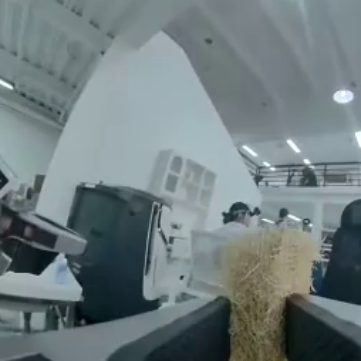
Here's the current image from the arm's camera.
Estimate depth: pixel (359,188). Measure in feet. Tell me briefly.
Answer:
Depth: 13.6ft.
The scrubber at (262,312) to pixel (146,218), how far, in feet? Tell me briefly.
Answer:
Looks like 5.2ft.
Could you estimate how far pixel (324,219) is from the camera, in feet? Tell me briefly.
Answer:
Close to 16.1ft.
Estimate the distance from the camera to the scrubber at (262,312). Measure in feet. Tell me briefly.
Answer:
Somewhere near 0.3ft.
